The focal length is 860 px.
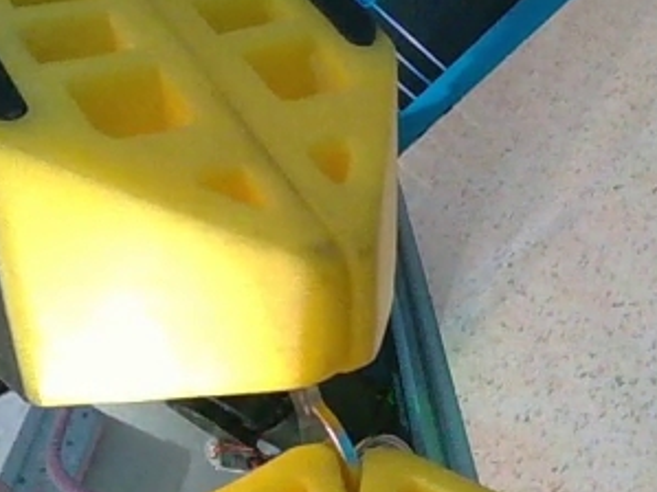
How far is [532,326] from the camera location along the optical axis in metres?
0.467

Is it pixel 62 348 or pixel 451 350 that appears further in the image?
pixel 451 350

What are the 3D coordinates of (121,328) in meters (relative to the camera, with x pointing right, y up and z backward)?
(-0.021, -0.008, -0.088)

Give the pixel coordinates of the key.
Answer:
[335,427]

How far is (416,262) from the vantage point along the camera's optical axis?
1.933 ft

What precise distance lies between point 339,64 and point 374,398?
422 millimetres

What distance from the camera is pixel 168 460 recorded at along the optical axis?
731mm

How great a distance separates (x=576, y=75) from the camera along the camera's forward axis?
0.564 metres

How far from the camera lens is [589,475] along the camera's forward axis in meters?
0.388

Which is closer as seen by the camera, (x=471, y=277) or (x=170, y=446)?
(x=471, y=277)

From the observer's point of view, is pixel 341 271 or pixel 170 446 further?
pixel 170 446

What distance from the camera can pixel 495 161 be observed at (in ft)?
1.913

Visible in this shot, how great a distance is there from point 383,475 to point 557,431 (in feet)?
1.160

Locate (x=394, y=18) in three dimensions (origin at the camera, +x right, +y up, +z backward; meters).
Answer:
(0.056, 0.192, -0.715)

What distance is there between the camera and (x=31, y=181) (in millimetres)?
81

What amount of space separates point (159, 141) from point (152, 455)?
2.329 ft

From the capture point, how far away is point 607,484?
0.379m

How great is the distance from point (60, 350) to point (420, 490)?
4.0 cm
